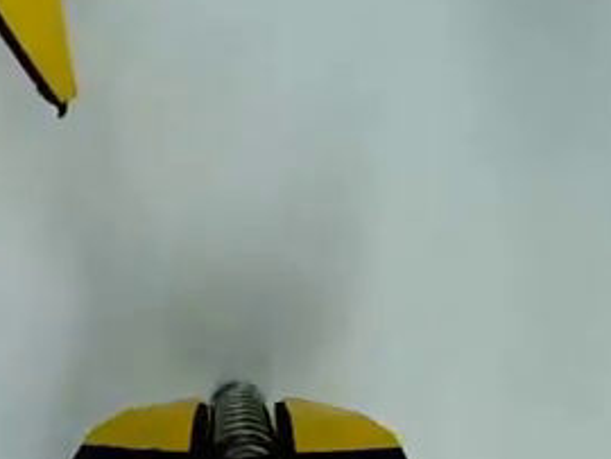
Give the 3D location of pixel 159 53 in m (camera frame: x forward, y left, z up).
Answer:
(0.149, 0.048, 0.060)

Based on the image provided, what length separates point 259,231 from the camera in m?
0.15

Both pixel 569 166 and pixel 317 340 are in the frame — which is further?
pixel 569 166

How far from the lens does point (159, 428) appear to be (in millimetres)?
93

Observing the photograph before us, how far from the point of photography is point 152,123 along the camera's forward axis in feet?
0.47

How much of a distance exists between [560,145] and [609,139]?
35 millimetres

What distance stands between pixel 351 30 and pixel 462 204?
0.241ft

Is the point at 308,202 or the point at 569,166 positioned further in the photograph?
the point at 569,166

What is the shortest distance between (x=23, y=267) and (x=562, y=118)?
0.21 m

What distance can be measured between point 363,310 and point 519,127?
95 mm

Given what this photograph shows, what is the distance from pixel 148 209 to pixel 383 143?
0.262 feet

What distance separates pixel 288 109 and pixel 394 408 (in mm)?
103

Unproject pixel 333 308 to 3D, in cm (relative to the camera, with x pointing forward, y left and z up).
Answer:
(14.7, -0.9, -2.4)

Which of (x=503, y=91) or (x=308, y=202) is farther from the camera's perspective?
(x=503, y=91)

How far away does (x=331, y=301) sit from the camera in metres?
0.15

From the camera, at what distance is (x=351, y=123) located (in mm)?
158

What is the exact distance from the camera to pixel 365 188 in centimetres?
15.5

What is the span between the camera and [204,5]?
0.15 meters

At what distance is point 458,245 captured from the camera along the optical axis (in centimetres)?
15.8

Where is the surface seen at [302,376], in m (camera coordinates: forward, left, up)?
(0.142, 0.000, -0.045)

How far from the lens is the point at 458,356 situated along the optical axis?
0.500 feet
